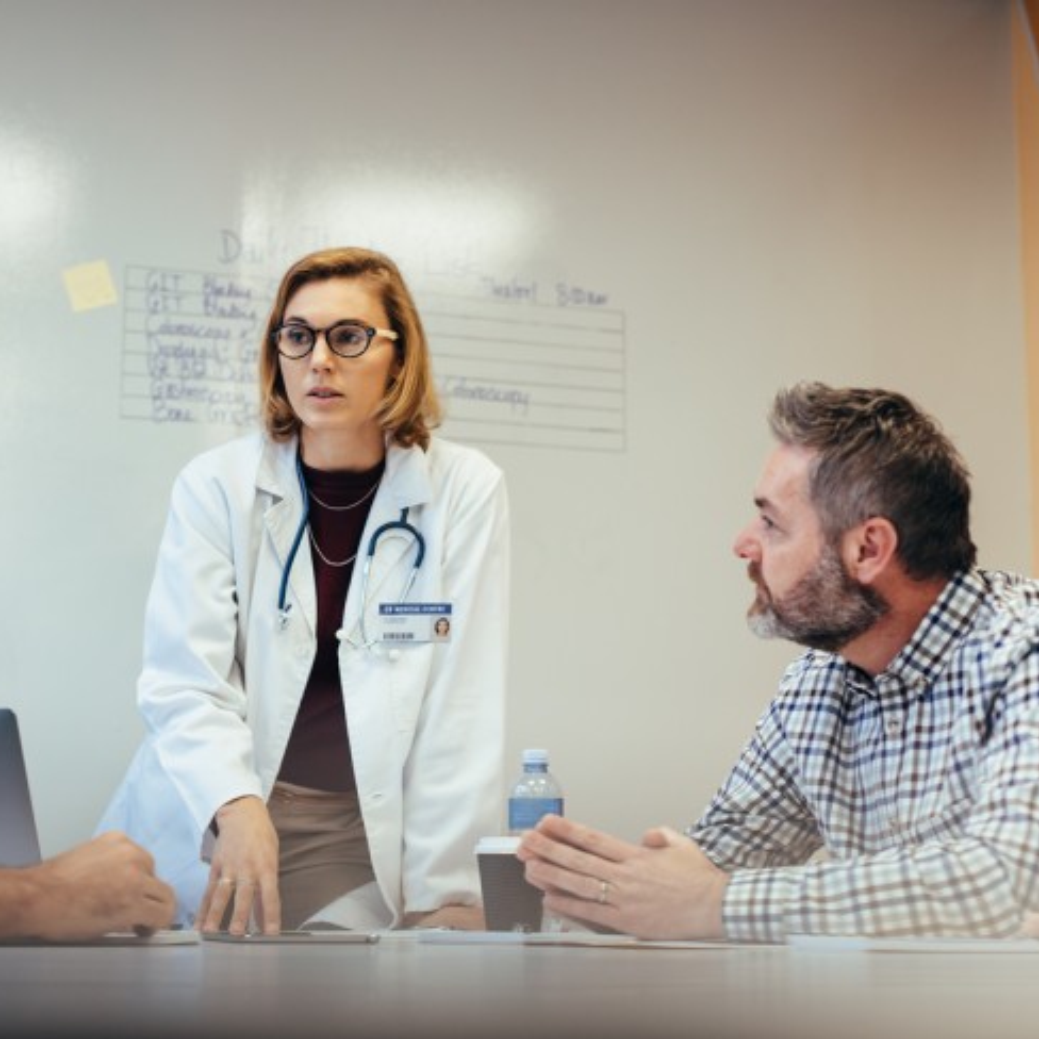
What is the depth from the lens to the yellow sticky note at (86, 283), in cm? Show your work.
Edge pixels: (65, 292), (114, 280)
Actual span parallel to the image plane ≈ 9.2 cm
Span in pixels = √((114 - 65)² + (292 - 280)²) = 50 px
Focal length ≈ 1620 px
Distance = focal length · actual span / span in pixels = 1620 · 9.2 / 50 = 298.1 cm
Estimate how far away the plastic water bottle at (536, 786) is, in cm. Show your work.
Edge pixels: (531, 748), (531, 829)
Actual span parallel to the image plane ≈ 8.9 cm
Span in pixels = 829 - 748 = 81 px
Distance = focal length · actual span / span in pixels = 1620 · 8.9 / 81 = 178.0 cm
